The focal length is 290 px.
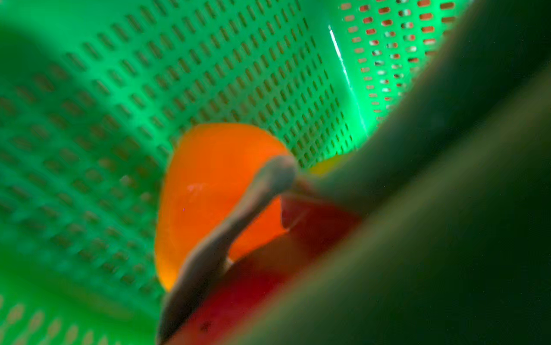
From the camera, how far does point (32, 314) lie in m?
0.144

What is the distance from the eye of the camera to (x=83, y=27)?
12.9 centimetres

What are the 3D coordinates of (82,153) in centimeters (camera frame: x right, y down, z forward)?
(-7.9, -0.8, 13.9)

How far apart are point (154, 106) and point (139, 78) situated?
0.042 feet

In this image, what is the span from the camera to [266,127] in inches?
7.46

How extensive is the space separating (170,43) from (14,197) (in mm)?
84

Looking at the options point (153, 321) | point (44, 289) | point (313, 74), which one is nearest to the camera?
point (44, 289)

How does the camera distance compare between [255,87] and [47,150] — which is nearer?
[47,150]

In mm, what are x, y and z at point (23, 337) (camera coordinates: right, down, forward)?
(-103, 65, 144)

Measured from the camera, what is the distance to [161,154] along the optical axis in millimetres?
157

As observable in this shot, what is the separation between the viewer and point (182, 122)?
160mm

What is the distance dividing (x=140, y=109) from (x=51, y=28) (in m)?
0.039

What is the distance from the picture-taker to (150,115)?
15.0 cm

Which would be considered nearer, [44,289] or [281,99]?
[44,289]

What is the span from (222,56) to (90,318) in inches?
5.37

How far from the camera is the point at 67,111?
13.3cm

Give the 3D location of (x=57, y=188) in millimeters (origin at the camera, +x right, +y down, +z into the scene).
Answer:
(-87, 6, 137)

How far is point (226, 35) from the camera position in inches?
6.37

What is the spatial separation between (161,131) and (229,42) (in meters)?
0.057

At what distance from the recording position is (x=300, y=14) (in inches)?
7.22

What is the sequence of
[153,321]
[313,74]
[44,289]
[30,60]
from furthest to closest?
[313,74] > [153,321] > [44,289] > [30,60]

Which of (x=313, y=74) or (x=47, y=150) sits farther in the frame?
(x=313, y=74)
